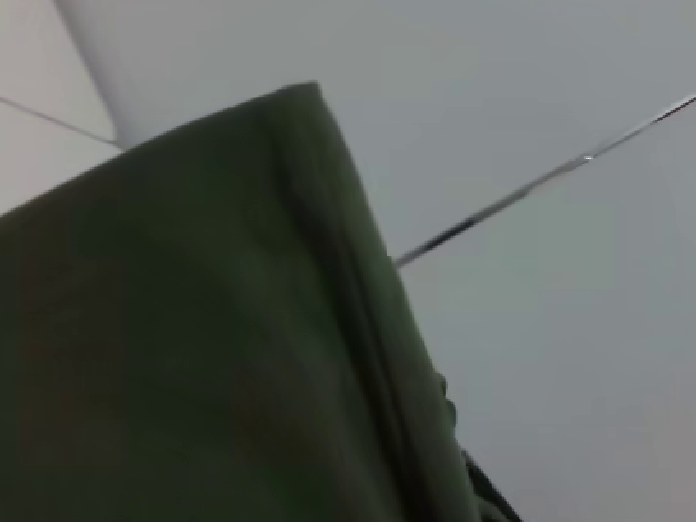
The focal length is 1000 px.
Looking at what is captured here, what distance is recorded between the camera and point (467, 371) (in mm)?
690

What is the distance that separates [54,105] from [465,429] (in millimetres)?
353

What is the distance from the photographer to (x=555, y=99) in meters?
0.68

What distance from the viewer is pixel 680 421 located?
65.8 centimetres

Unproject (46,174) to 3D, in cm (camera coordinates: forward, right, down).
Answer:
(59.2, -17.9, -5.1)

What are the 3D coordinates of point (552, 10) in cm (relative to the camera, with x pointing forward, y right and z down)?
(68.5, 13.9, -17.1)

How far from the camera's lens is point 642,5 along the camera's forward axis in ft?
2.20

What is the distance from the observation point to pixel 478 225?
692mm

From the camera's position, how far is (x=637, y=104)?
66.8 cm

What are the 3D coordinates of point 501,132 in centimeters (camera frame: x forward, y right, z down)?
(69.0, 10.6, -8.9)

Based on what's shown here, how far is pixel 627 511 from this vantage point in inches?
26.17

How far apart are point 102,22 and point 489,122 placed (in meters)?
0.31

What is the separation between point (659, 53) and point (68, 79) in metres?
0.41

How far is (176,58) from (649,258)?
371mm

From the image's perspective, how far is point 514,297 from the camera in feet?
2.25

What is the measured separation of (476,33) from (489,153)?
0.09 m

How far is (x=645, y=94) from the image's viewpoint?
66.7 cm

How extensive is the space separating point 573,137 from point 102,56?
36.0 centimetres
